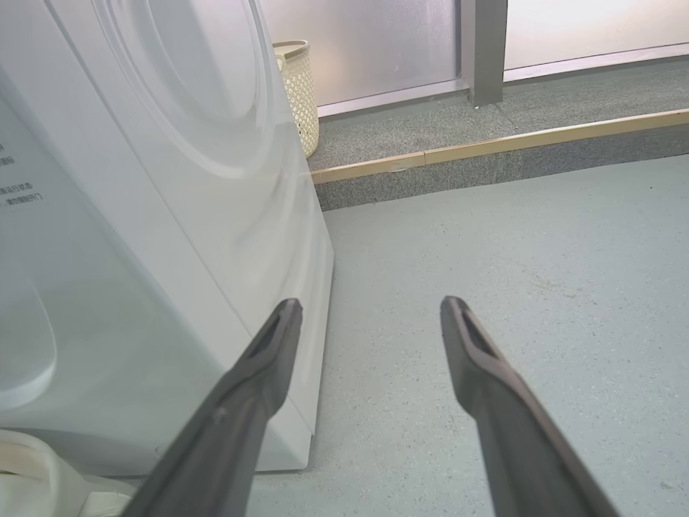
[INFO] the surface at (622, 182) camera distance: 83.5 cm
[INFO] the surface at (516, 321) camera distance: 61.6 cm
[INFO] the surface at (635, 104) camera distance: 86.7 cm
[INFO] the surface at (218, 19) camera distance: 37.9 cm
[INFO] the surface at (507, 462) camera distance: 6.7 cm
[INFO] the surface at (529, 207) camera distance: 84.7 cm
